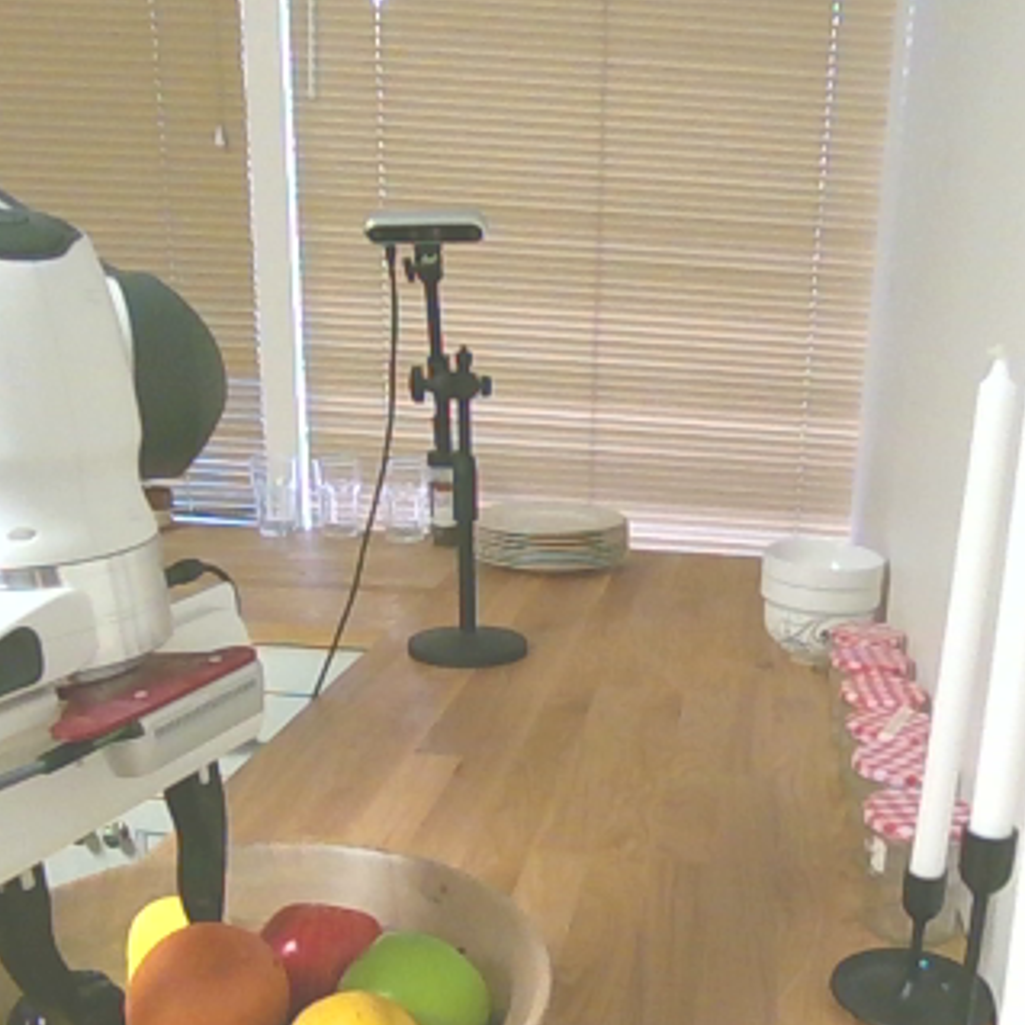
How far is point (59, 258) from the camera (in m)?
0.480
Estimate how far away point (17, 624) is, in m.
0.489
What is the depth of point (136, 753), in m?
0.573
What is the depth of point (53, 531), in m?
0.497
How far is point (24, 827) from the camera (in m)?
0.522
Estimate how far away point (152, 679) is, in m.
0.579
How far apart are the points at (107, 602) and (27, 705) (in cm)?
5.1
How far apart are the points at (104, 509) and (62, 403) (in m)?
0.045
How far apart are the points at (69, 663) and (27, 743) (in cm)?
4.2
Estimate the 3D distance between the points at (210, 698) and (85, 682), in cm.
8.5
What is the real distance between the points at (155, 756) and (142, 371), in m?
0.180
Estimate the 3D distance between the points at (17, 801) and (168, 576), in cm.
13.0
